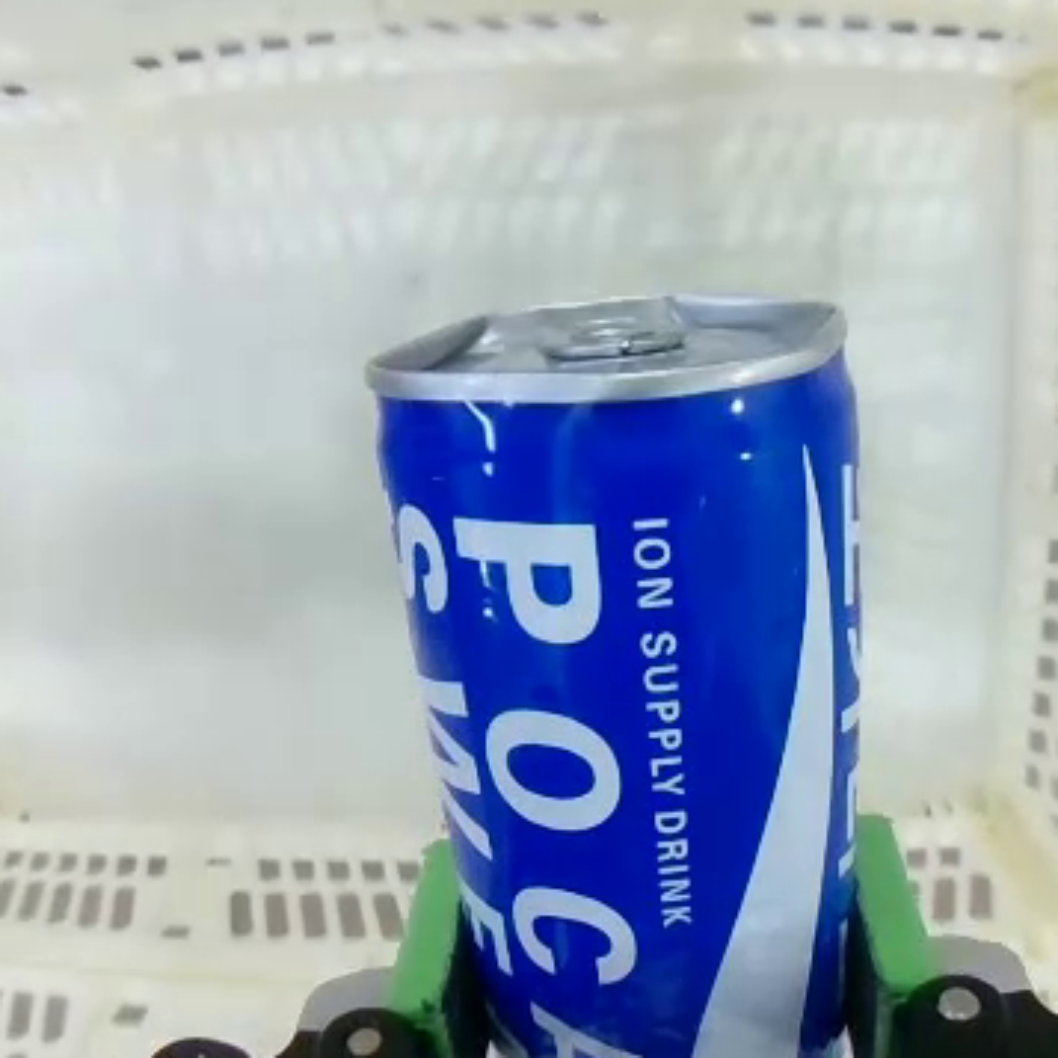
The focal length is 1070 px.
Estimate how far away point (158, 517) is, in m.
0.320
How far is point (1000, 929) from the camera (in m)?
0.281
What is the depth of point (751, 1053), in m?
0.118
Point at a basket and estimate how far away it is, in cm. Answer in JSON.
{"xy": [54, 200], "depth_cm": 28.8}
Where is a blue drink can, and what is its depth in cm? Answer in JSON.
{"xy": [620, 475], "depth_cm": 9.1}
